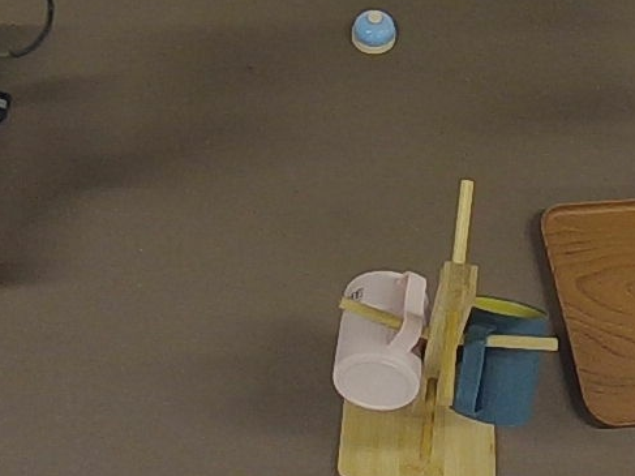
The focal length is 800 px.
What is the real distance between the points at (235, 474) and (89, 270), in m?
0.293
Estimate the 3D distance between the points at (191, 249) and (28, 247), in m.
0.195
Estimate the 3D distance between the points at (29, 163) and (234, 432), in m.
0.438
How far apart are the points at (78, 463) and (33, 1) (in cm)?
67.5
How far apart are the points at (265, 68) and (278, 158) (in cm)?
15.6
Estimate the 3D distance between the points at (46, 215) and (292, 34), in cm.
42.0
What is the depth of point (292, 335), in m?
0.901
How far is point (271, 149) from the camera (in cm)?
104.9
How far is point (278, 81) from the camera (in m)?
1.113
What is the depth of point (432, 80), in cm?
111.8
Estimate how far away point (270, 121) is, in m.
1.075
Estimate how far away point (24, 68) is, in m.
1.118
